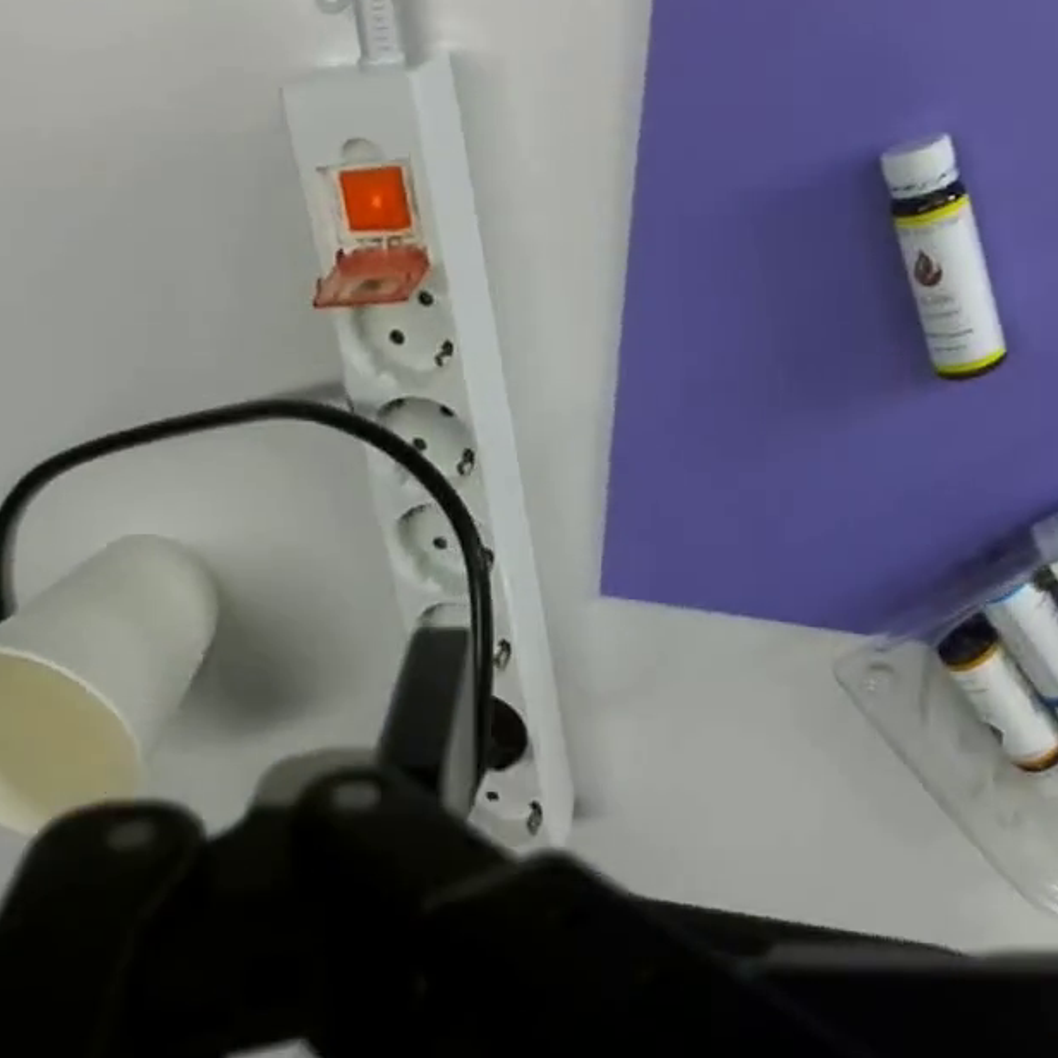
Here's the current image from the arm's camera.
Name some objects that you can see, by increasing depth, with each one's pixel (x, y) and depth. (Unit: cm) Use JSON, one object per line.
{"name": "white power strip", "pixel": [380, 152], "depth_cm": 40.5}
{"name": "small white bottle", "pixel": [952, 291], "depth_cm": 41.1}

